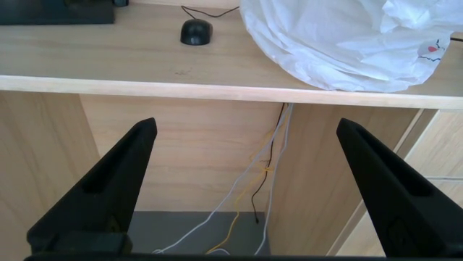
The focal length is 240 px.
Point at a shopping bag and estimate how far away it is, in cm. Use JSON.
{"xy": [355, 36], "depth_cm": 23.3}
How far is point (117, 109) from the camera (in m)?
0.783
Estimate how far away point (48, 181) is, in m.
0.632
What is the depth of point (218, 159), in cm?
92.8
